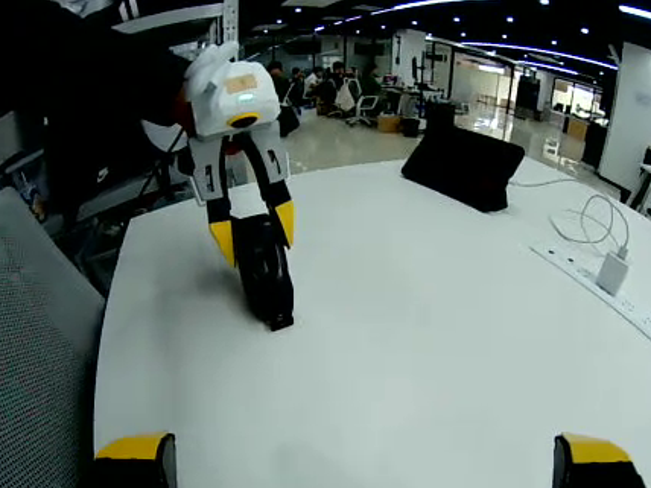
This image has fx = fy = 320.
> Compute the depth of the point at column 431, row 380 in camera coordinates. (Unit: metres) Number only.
0.233
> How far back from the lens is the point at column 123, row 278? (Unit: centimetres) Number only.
38.5
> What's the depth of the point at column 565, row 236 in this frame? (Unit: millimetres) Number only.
442
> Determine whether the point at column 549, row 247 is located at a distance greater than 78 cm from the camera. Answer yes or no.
No
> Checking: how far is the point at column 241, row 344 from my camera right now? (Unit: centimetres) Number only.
28.0
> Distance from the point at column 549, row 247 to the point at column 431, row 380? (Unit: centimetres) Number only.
33.6
